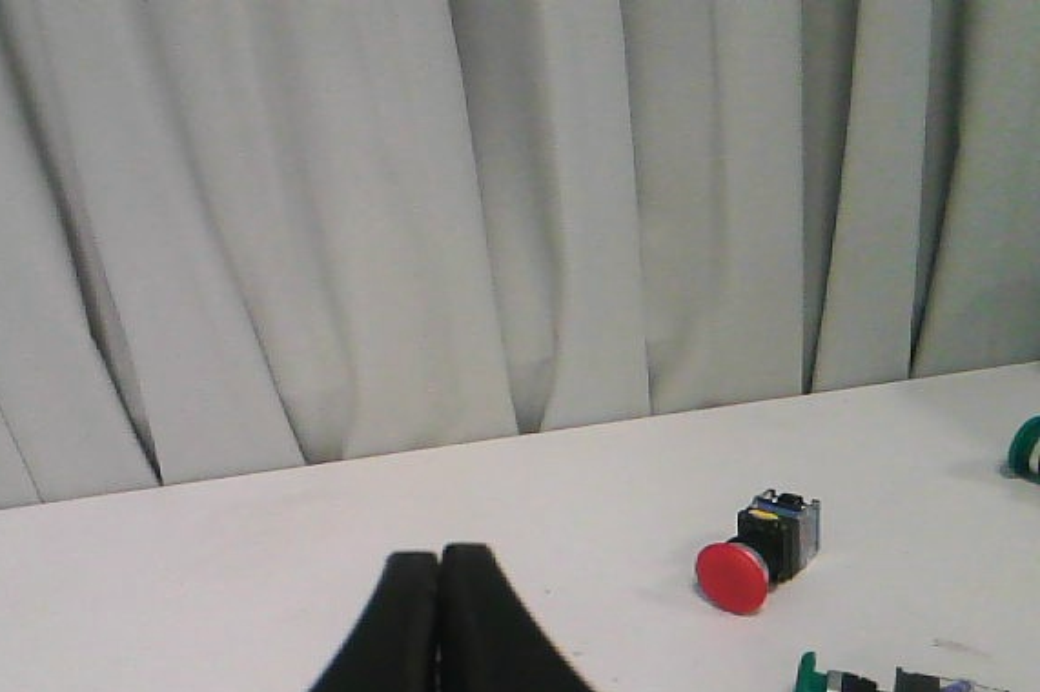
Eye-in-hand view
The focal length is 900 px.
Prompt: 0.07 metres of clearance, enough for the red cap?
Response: yes

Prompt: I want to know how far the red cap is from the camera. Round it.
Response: 0.44 metres

